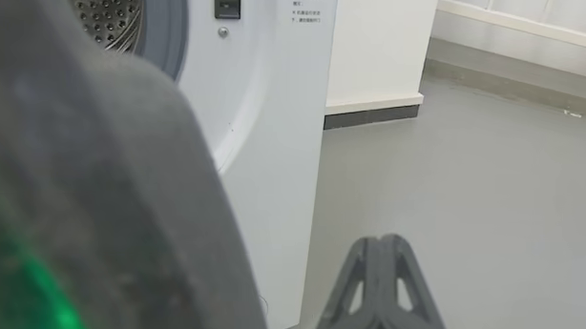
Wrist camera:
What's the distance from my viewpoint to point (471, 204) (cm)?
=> ~99.2cm
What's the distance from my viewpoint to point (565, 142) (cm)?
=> ~127.0cm
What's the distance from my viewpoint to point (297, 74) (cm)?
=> ~46.2cm
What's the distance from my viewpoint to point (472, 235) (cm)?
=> ~90.6cm
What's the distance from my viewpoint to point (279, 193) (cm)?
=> ~53.2cm
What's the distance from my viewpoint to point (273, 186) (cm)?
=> ~52.6cm
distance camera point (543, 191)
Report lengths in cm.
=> ~105.4cm
